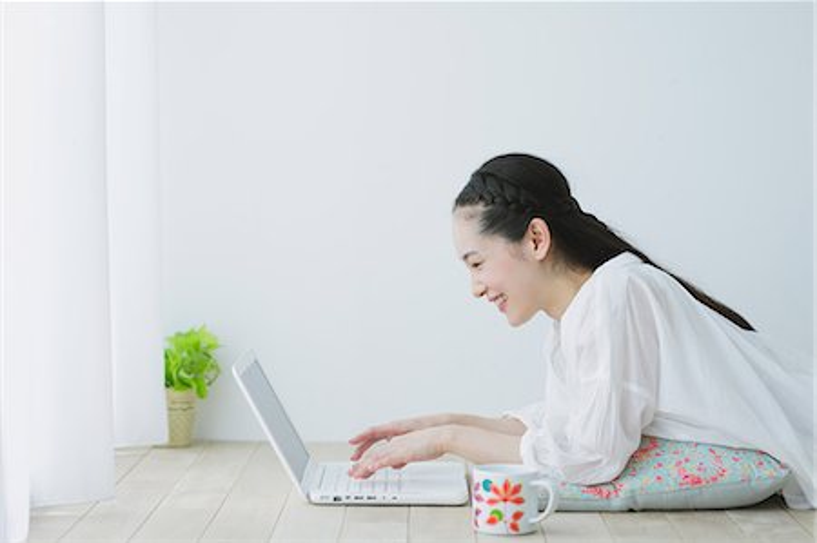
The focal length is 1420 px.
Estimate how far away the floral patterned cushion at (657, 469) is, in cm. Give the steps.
Edge pixels: (557, 485), (787, 479)
Real span: about 34.7 cm
Span in the image = sqrt((787 - 557)^2 + (485 - 479)^2) = 230 px
Distance from the camera = focal length * real span / span in the image = 1420 * 34.7 / 230 = 214.2 cm
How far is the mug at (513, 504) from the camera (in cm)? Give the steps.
Edge pixels: (470, 499), (556, 499)
Real span: about 11.8 cm
Span in the image = 556 - 470 = 86 px
Distance from the camera = focal length * real span / span in the image = 1420 * 11.8 / 86 = 194.8 cm
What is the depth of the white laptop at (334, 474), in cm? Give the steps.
Edge pixels: (233, 377), (469, 500)
Real span: about 42.6 cm
Span in the image = sqrt((469 - 233)^2 + (500 - 377)^2) = 266 px
Distance from the camera = focal length * real span / span in the image = 1420 * 42.6 / 266 = 227.4 cm
